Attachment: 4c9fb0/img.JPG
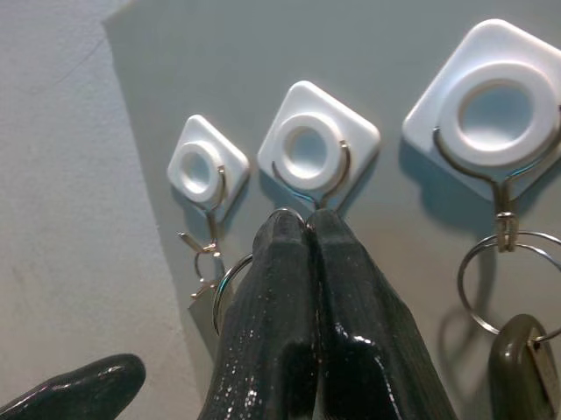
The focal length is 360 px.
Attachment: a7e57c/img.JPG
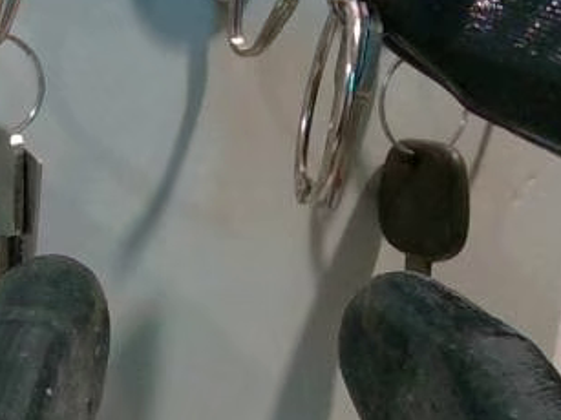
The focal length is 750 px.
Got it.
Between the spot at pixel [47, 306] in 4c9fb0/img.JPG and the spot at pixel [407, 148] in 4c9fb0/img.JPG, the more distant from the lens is the spot at pixel [47, 306] in 4c9fb0/img.JPG.
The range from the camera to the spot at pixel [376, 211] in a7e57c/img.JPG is 23 cm.
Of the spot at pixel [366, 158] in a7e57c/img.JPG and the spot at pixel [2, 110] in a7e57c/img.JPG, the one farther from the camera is the spot at pixel [366, 158] in a7e57c/img.JPG.
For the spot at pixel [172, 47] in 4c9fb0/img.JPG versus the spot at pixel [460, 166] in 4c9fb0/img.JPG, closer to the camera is the spot at pixel [460, 166] in 4c9fb0/img.JPG.
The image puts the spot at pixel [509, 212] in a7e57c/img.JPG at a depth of 27 cm.
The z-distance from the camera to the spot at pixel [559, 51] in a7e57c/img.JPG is 14 cm.
